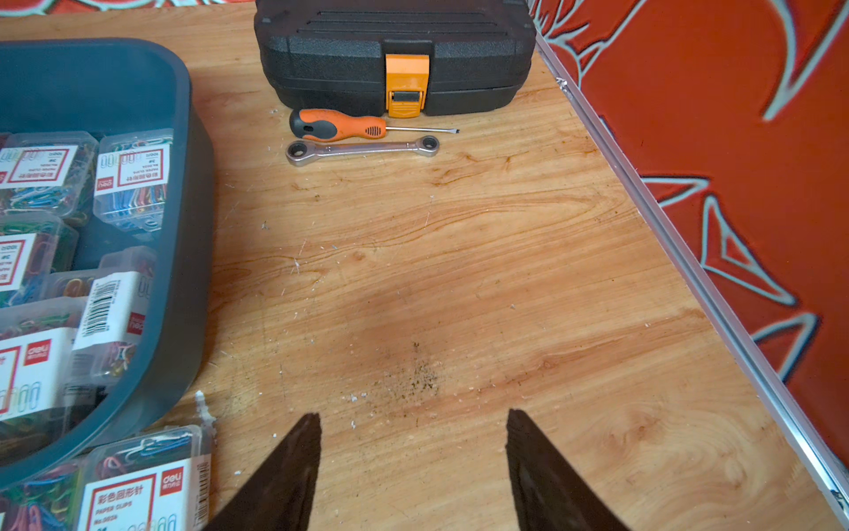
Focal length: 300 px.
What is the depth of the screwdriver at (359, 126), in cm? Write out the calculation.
True span ≈ 15.7 cm
Endpoints: (289, 124), (458, 129)
Apparent span = √((458 − 289)² + (129 − 124)²) = 169 px
Distance from the camera = focal length × true span ÷ apparent span = 300 × 15.7 ÷ 169 = 27.9 cm
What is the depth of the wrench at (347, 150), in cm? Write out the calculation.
True span ≈ 13.9 cm
Endpoints: (286, 153), (438, 148)
Apparent span = √((438 − 286)² + (153 − 148)²) = 152 px
Distance from the camera = focal length × true span ÷ apparent span = 300 × 13.9 ÷ 152 = 27.4 cm
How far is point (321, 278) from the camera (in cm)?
22.8
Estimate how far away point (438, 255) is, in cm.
24.4
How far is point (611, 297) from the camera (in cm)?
24.3
